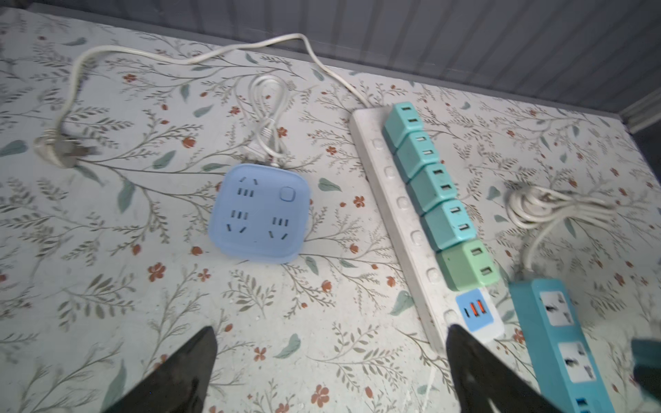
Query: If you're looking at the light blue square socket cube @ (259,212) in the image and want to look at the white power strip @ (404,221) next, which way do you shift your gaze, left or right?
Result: right
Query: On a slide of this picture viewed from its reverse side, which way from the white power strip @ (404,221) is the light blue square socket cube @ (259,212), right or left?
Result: right
